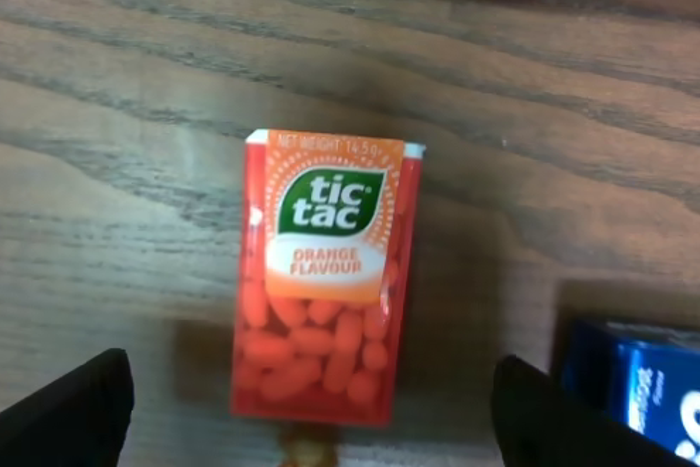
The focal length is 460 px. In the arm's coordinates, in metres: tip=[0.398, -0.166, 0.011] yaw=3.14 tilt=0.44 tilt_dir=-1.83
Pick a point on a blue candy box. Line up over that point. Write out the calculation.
Blue candy box: at (672, 391)
Going straight down, the gripper lands at: (302, 375)
Error right in the image ≈ 0.076 m
Error up in the image ≈ -0.001 m
Image right, in the arm's axes = (cos(yaw), sin(yaw)) = (cos(3.14), sin(3.14)) = (-1.000, 0.002)
Image up, in the arm's axes = (-sin(yaw), cos(yaw)) = (-0.002, -1.000)
Move = error right × image right + error up × image up = 0.076 × (-1.000, 0.002) + (-0.001) × (-0.002, -1.000) = (-0.076, 0.001) m
New position = tip + move = (0.398, -0.166) + (-0.076, 0.001) = (0.322, -0.165) m
Length of the move = √((-0.076)² + 0.001²) = 0.076 m
Lined up before moving (within 0.02 m)? 0.076 ≥ 0.02, so no
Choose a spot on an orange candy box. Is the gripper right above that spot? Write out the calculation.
Orange candy box: at (320, 276)
Going straight down, the gripper lands at: (302, 375)
Error right in the image ≈ 0.004 m
Error up in the image ≈ 0.022 m
Image right, in the arm's axes = (cos(yaw), sin(yaw)) = (cos(3.14), sin(3.14)) = (-1.000, 0.002)
Image up, in the arm's axes = (-sin(yaw), cos(yaw)) = (-0.002, -1.000)
Move = error right × image right + error up × image up = 0.004 × (-1.000, 0.002) + 0.022 × (-0.002, -1.000) = (-0.004, -0.022) m
New position = tip + move = (0.398, -0.166) + (-0.004, -0.022) = (0.394, -0.188) m
Length of the move = √((-0.004)² + (-0.022)²) = 0.022 m
Lined up (within 0.02 m)? 0.022 ≥ 0.02, so no
